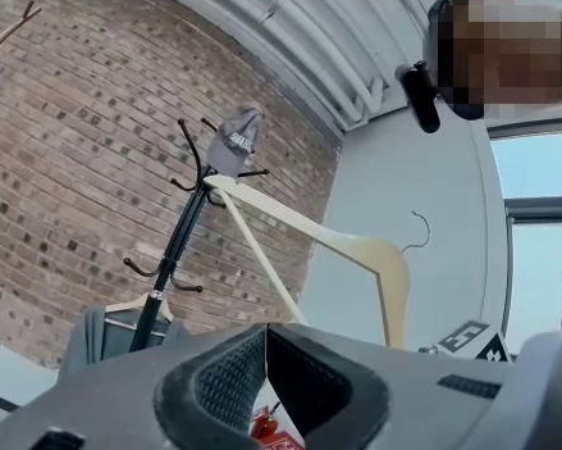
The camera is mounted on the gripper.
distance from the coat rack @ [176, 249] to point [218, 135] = 395 millimeters
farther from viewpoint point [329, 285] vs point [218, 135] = Point [329, 285]
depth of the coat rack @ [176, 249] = 582 millimeters
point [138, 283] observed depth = 721 millimeters
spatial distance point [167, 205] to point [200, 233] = 213 millimeters
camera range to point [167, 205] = 817 millimeters
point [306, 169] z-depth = 1418 millimeters
